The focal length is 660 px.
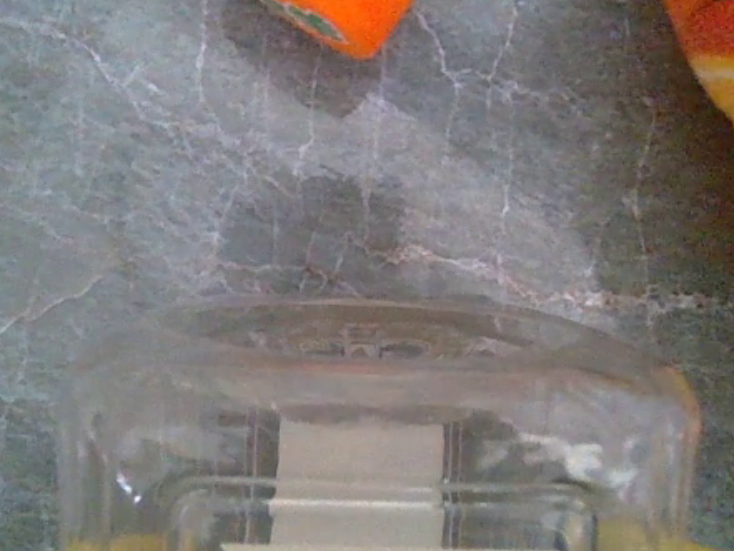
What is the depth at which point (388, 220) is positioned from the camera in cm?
10.6

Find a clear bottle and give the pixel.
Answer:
(378,458)

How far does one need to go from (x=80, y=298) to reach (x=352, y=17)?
0.198ft

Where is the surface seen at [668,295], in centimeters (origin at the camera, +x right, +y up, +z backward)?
(5.0, -0.3, -11.1)

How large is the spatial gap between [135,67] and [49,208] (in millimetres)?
26

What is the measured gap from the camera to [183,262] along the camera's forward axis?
10.4cm

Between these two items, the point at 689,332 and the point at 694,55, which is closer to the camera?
the point at 694,55

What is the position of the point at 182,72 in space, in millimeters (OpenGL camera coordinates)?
(-29, 31, -102)

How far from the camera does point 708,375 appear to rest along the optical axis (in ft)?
0.368

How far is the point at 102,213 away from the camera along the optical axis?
0.102 metres

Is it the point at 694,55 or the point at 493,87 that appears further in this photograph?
the point at 493,87

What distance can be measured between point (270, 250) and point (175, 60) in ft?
0.107

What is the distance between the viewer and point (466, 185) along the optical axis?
0.107m

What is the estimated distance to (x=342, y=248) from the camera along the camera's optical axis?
0.106m

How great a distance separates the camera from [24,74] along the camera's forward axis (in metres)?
0.100

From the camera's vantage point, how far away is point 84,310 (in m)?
0.103

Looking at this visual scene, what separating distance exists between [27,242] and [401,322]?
0.061m
